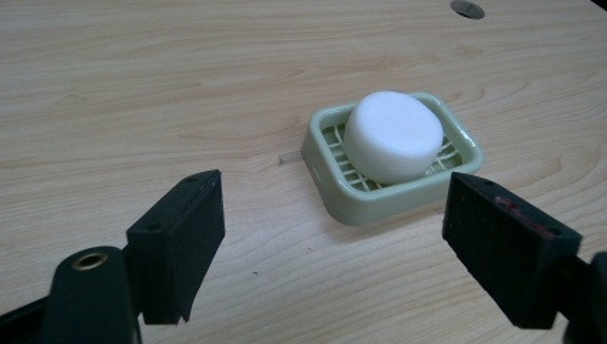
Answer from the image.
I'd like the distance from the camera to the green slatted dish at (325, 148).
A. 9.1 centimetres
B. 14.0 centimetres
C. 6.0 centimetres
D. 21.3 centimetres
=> D.
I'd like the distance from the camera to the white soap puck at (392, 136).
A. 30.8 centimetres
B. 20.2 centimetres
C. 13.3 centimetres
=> B.
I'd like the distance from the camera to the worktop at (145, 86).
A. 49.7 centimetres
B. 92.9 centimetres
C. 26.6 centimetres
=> C.
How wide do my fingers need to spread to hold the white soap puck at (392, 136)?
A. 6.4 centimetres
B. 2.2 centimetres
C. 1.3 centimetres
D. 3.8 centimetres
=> A.
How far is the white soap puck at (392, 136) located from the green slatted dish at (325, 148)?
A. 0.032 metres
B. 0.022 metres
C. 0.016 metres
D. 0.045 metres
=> D.
